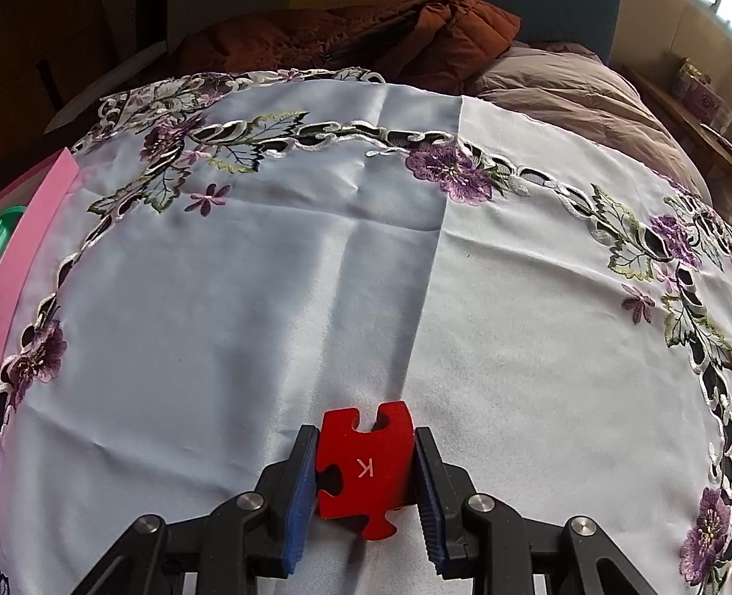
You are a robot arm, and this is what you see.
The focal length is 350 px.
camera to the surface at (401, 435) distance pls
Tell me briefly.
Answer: 0.106 m.
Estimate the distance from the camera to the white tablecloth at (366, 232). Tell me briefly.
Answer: Somewhere near 0.176 m.
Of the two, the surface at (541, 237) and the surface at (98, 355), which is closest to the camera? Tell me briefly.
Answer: The surface at (98, 355) is the nearer one.
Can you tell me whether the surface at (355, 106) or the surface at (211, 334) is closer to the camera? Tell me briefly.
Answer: That would be the surface at (211, 334).
